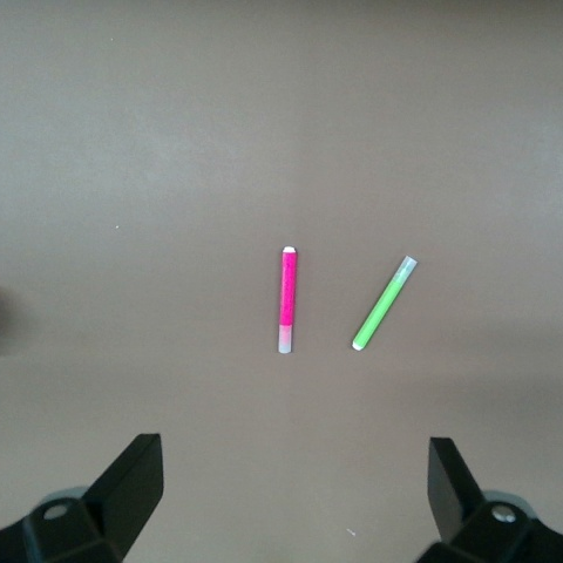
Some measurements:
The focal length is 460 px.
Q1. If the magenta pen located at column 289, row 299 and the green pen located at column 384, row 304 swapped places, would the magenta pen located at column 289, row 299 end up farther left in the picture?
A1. no

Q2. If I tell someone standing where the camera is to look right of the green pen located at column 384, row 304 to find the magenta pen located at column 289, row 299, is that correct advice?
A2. no

